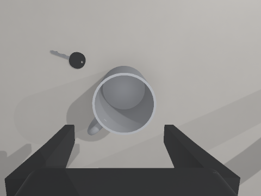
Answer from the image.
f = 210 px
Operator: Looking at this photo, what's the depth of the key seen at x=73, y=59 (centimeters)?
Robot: The z-distance from the camera to the key seen at x=73, y=59 is 35.4 centimeters.
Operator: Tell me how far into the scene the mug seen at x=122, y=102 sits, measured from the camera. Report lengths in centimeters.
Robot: The mug seen at x=122, y=102 is at a depth of 37.3 centimeters.
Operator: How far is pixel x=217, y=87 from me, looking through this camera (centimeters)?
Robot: Pixel x=217, y=87 lies at roughly 37.7 centimeters from the camera.
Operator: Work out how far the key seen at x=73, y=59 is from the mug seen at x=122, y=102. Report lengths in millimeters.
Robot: A straight line from the key seen at x=73, y=59 to the mug seen at x=122, y=102 would be 111 millimeters long.
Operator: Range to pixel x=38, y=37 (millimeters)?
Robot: The estimated depth of pixel x=38, y=37 from the camera is 347 millimeters.
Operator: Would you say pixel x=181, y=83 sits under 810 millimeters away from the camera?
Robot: Yep.
